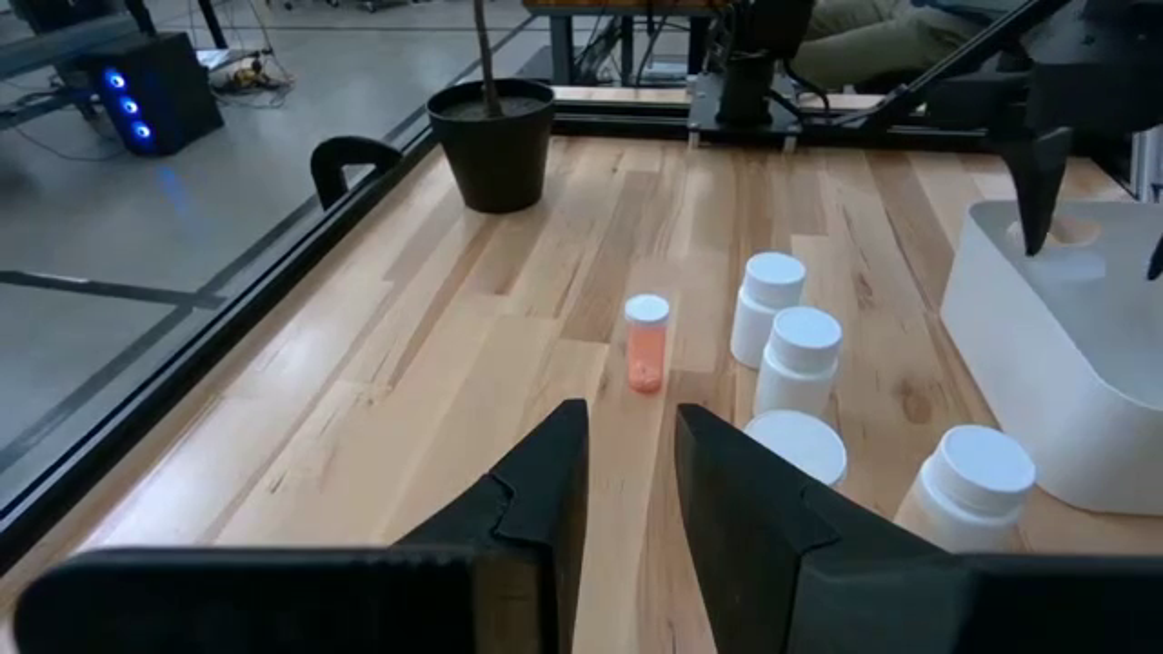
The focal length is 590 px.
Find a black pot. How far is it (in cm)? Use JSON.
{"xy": [495, 146], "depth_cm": 52.1}
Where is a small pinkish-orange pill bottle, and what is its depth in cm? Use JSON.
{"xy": [647, 309], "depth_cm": 34.7}
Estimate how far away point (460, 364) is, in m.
0.41
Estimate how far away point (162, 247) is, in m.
2.23
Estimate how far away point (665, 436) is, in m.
0.35
